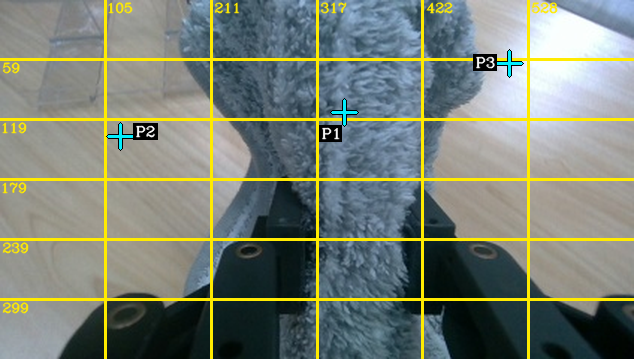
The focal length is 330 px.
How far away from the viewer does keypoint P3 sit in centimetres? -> 32.2 cm
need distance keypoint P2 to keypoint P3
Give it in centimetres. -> 36.4 cm
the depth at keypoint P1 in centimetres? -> 7.6 cm
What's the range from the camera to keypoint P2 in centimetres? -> 25.8 cm
